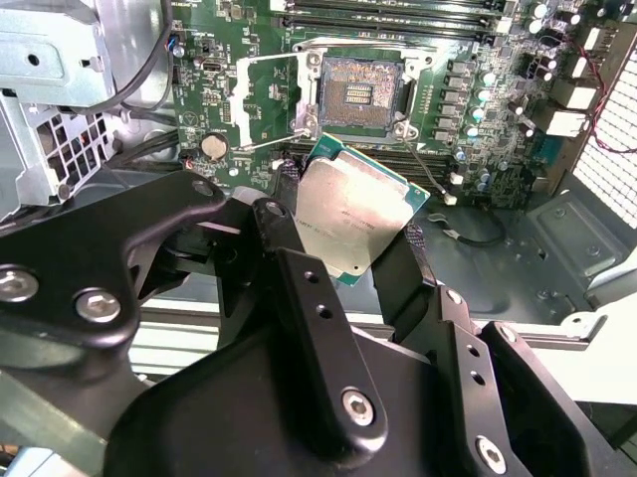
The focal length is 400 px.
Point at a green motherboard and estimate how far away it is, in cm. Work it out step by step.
Pixel: (452, 79)
Opposite edges: (175, 104), (557, 104)
Size in pixels = 557 - 175 = 382 px
Real size ≈ 28.9 cm
Depth = focal length * real size / size in pixels = 400 * 28.9 / 382 = 30.3 cm
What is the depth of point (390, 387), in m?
0.077
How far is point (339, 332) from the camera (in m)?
0.076
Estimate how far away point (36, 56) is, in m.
0.213
